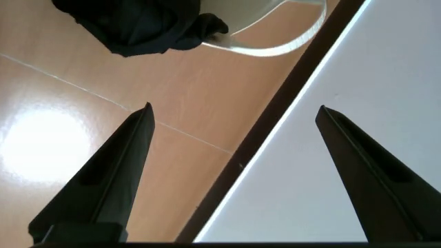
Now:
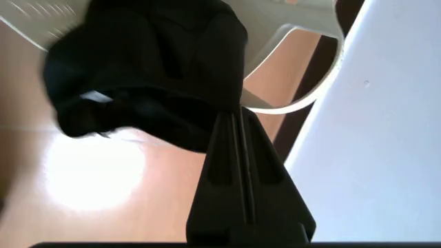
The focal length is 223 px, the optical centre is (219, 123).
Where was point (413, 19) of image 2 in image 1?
[388, 48]
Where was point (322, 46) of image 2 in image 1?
[309, 59]
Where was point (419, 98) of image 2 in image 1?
[381, 114]
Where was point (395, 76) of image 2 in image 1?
[365, 93]
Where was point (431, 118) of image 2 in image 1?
[388, 133]
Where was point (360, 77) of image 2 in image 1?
[335, 90]
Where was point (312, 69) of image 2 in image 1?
[295, 78]
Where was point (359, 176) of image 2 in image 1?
[316, 179]
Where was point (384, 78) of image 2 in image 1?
[356, 93]
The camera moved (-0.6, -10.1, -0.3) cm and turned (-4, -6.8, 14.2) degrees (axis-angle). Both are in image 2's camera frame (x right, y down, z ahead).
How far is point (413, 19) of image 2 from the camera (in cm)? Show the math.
Match in image 1: (388, 48)
Lens distortion: small
Corrected for the turn = (388, 48) rotated by (4, 6.8, -14.2) degrees = (411, -27)
Parallax in y = -27 − 19 = -46 px
Pixels from centre = -27 − 123 = -150 px
Depth = (focal length × move down − pixels from centre × move ahead) ÷ parallax = (223 × (-10.1) − (-150) × (-0.3)) ÷ (-46) = (-2252.3 − 45) ÷ (-46) = -2297.3 ÷ (-46) = 49.9 cm
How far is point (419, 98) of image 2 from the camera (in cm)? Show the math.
Match in image 1: (381, 114)
Lens distortion: small
Corrected for the turn = (381, 114) rotated by (4, 6.8, -14.2) degrees = (417, 49)
Parallax in y = 49 − 98 = -49 px
Pixels from centre = 49 − 123 = -74 px
Depth = (focal length × move down − pixels from centre × move ahead) ÷ parallax = (223 × (-10.1) − (-74) × (-0.3)) ÷ (-49) = (-2252.3 − 22.2) ÷ (-49) = -2274.5 ÷ (-49) = 46.4 cm
